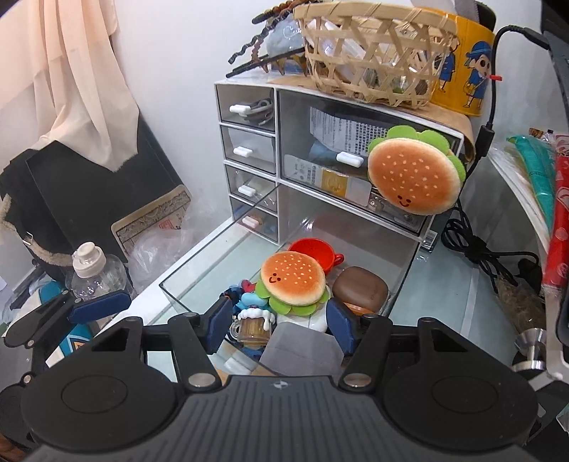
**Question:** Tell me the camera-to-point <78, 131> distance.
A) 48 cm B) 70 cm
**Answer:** A

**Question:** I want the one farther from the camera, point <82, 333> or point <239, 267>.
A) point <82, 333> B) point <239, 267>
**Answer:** A

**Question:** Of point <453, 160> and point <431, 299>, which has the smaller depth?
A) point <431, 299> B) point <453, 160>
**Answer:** B

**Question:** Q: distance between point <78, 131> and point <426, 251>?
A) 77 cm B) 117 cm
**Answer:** A

